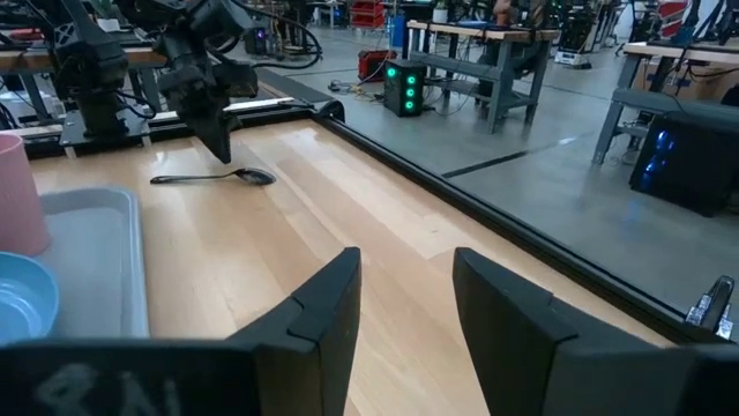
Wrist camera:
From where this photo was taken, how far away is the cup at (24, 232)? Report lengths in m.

0.346 m from the camera.

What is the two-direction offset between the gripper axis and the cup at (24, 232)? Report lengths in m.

Move 0.338 m left and 0.091 m down.

